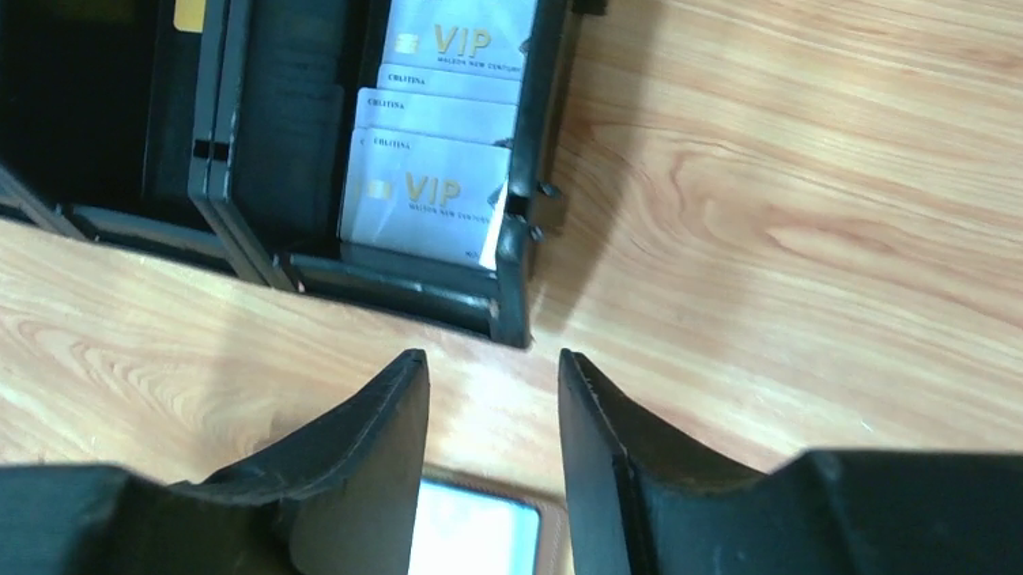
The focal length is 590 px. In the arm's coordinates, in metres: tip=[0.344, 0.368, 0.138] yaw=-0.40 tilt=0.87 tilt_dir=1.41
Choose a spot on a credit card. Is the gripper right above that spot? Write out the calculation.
Credit card: at (399, 78)
Spot straight below the gripper: (554, 326)
Gap right in the picture ~ -0.069 m
Gap up in the picture ~ 0.114 m
Picture right, in the arm's axes = (cos(yaw), sin(yaw)) = (cos(-0.40), sin(-0.40)) = (0.921, -0.389)
Picture up, in the arm's axes = (-sin(yaw), cos(yaw)) = (0.389, 0.921)
Move = gap right * picture right + gap up * picture up = -0.069 * (0.921, -0.389) + 0.114 * (0.389, 0.921) = (-0.019, 0.132) m
Target = tip + move = (0.344, 0.368) + (-0.019, 0.132) = (0.325, 0.500) m
Length of the move = sqrt((-0.019)**2 + 0.132**2) = 0.133 m
Lined up (within 0.02 m)? 0.133 >= 0.02, so no
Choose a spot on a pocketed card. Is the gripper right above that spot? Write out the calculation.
Pocketed card: at (460, 26)
Spot straight below the gripper: (554, 326)
Gap right in the picture ~ -0.039 m
Gap up in the picture ~ 0.134 m
Picture right, in the arm's axes = (cos(yaw), sin(yaw)) = (cos(-0.40), sin(-0.40)) = (0.921, -0.389)
Picture up, in the arm's axes = (-sin(yaw), cos(yaw)) = (0.389, 0.921)
Move = gap right * picture right + gap up * picture up = -0.039 * (0.921, -0.389) + 0.134 * (0.389, 0.921) = (0.016, 0.139) m
Target = tip + move = (0.344, 0.368) + (0.016, 0.139) = (0.360, 0.507) m
Length of the move = sqrt(0.016**2 + 0.139**2) = 0.140 m
Lined up (within 0.02 m)? 0.140 >= 0.02, so no
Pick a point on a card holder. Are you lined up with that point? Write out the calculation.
Card holder: at (79, 57)
Spot straight below the gripper: (554, 326)
Gap right in the picture ~ -0.215 m
Gap up in the picture ~ 0.127 m
Picture right, in the arm's axes = (cos(yaw), sin(yaw)) = (cos(-0.40), sin(-0.40)) = (0.921, -0.389)
Picture up, in the arm's axes = (-sin(yaw), cos(yaw)) = (0.389, 0.921)
Move = gap right * picture right + gap up * picture up = -0.215 * (0.921, -0.389) + 0.127 * (0.389, 0.921) = (-0.149, 0.201) m
Target = tip + move = (0.344, 0.368) + (-0.149, 0.201) = (0.195, 0.569) m
Length of the move = sqrt((-0.149)**2 + 0.201**2) = 0.250 m
Lined up (within 0.02 m)? 0.250 >= 0.02, so no
